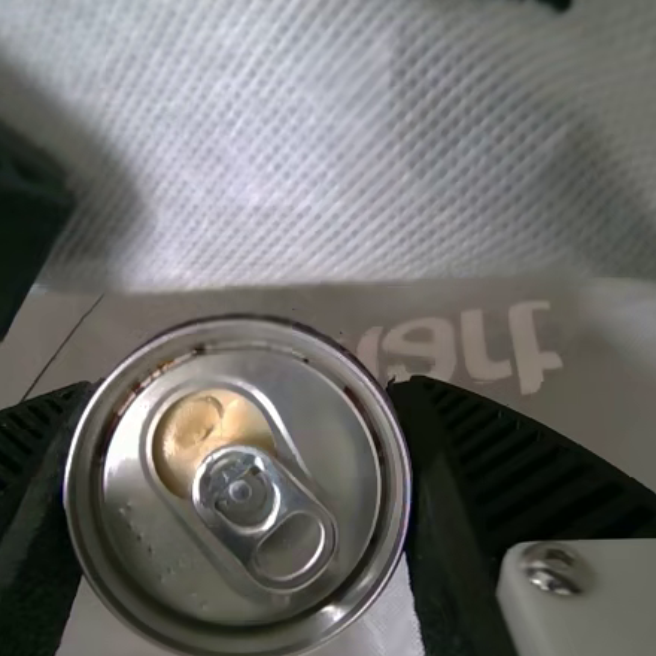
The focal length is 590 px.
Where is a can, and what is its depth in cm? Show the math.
Position in the image: (237, 483)
Edge pixels: (65, 474), (408, 505)
Size in pixels = sqrt((408 - 65)^2 + (505 - 474)^2) = 344 px
Actual size ≈ 5.3 cm
Distance from the camera = focal length * actual size / size in pixels = 590 * 5.3 / 344 = 9.1 cm
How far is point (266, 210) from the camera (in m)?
0.07
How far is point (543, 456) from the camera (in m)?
0.09
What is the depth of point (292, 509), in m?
0.09
